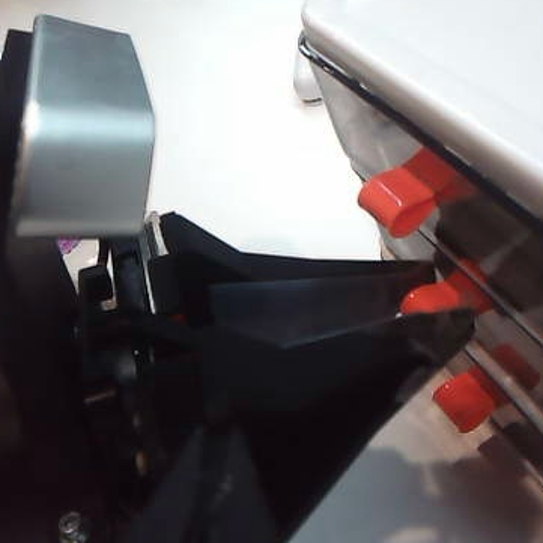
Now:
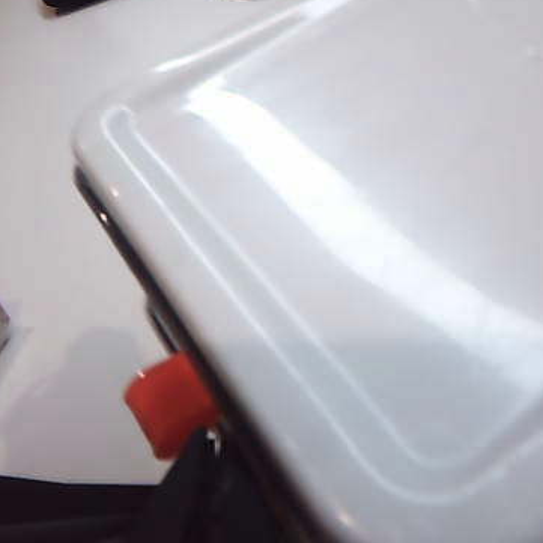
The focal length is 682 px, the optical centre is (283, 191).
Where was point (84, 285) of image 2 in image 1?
[232, 207]
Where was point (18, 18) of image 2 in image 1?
out of view
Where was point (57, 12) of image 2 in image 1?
out of view
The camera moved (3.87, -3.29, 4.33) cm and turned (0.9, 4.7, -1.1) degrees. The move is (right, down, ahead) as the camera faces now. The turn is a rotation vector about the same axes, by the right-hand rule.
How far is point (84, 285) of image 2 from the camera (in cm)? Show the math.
Same point in image 1: (232, 207)
Lens distortion: small
Without the rotation = (232, 207) rotated by (-0.9, -4.7, 1.1) degrees = (175, 216)
Parallax in x = 175 - 84 = 91 px
Pixels from centre = 175 - 283 = -108 px
Depth = (focal length × move right - pixels from centre × move ahead) / parallax = (682 × 3.87 - (-108) × 4.33) / 91 = (2639.34 - (-467.64)) / 91 = 3106.98 / 91 = 34.1 cm
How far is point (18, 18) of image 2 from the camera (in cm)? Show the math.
Same point in image 1: out of view, so can't triangulate
Depth ≈ 64.6 cm
